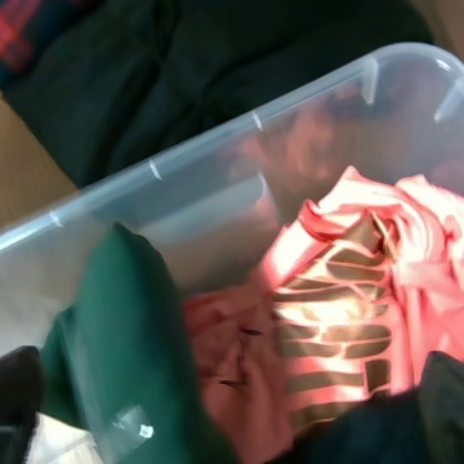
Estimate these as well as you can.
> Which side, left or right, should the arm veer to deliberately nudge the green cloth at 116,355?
Left
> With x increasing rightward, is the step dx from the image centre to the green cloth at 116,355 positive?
No
